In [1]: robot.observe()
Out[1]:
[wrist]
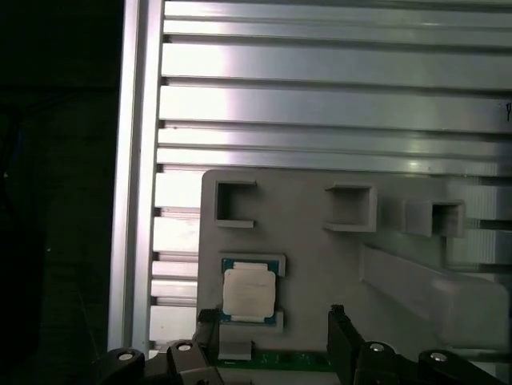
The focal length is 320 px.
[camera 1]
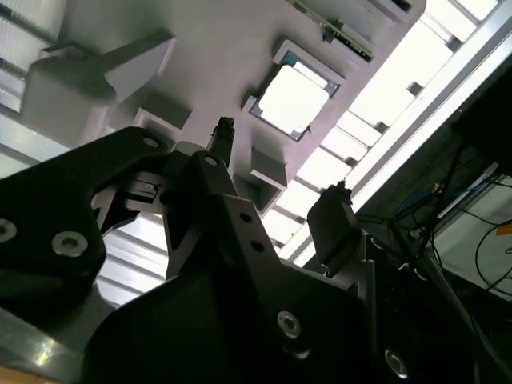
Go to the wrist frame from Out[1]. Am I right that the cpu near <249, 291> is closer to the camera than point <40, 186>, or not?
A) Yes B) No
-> A
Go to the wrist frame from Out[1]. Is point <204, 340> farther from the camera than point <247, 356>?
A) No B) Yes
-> A
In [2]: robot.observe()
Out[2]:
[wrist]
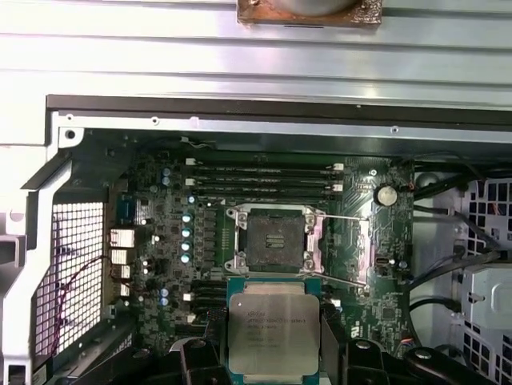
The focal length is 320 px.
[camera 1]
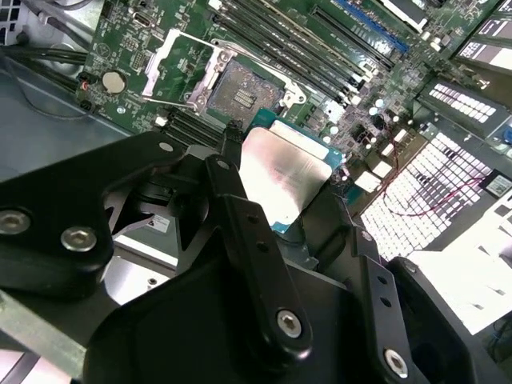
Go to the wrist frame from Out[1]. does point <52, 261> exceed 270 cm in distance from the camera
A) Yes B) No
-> B
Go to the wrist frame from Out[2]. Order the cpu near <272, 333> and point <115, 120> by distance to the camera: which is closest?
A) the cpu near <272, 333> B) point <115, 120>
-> A
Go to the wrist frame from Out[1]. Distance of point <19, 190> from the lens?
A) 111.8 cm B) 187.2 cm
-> A
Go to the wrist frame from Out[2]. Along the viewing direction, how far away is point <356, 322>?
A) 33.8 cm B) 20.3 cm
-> A
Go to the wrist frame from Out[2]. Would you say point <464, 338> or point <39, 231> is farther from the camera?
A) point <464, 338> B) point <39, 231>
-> A
